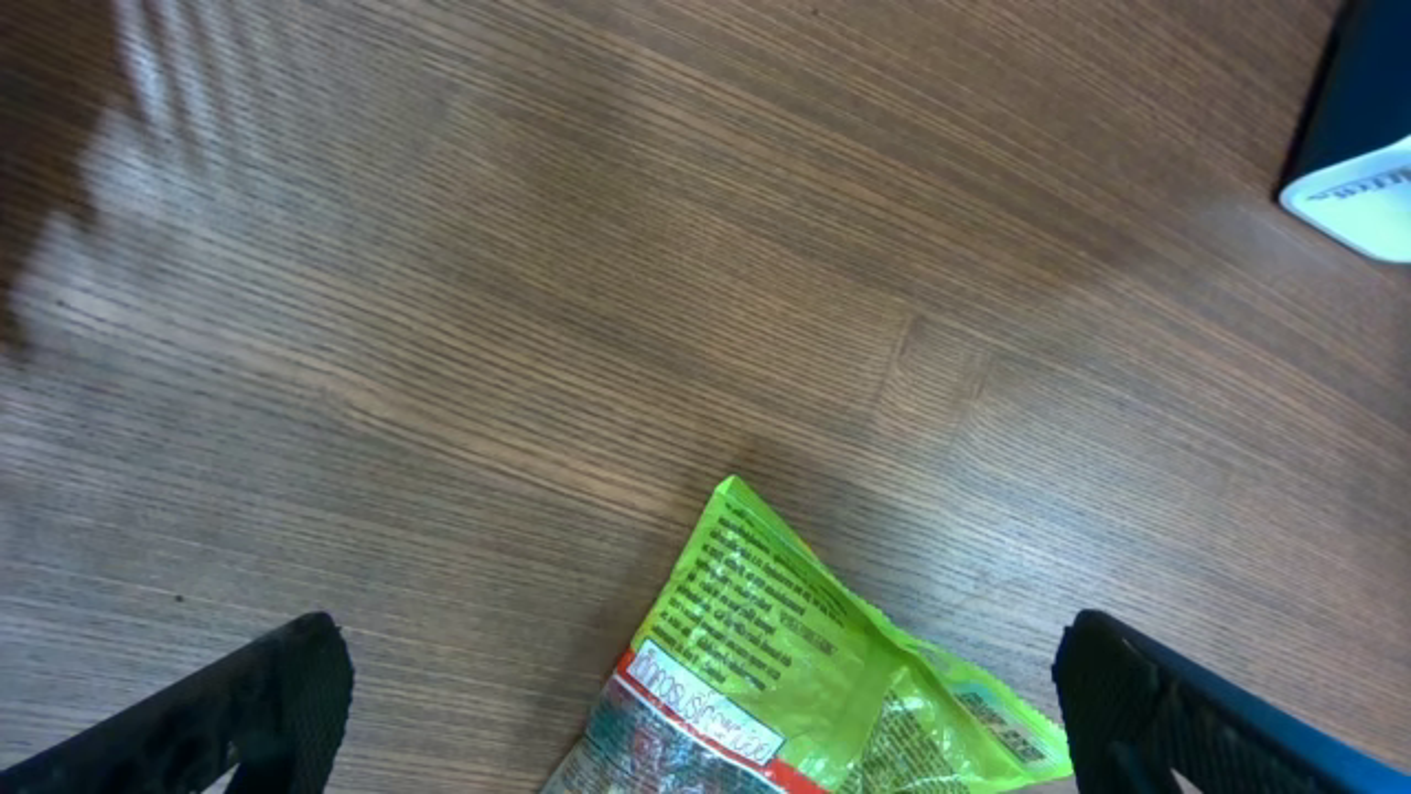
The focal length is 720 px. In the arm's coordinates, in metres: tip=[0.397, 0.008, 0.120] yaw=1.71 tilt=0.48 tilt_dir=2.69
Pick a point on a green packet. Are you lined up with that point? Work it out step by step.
Green packet: at (777, 693)
Spot straight below the gripper: (584, 480)
Error right in the image: about 0.052 m
Error up in the image: about -0.059 m
Image right, in the arm's axes = (cos(yaw), sin(yaw)) = (cos(1.71), sin(1.71)) = (-0.139, 0.990)
Image up, in the arm's axes = (-sin(yaw), cos(yaw)) = (-0.990, -0.139)
Move = error right * image right + error up * image up = 0.052 * (-0.139, 0.990) + (-0.059) * (-0.990, -0.139) = (0.051, 0.060) m
Target = tip + move = (0.397, 0.008) + (0.051, 0.060) = (0.448, 0.068) m
Distance to move = sqrt(0.051^2 + 0.060^2) = 0.079 m
Lined up (within 0.02 m)? 0.079 >= 0.02, so no
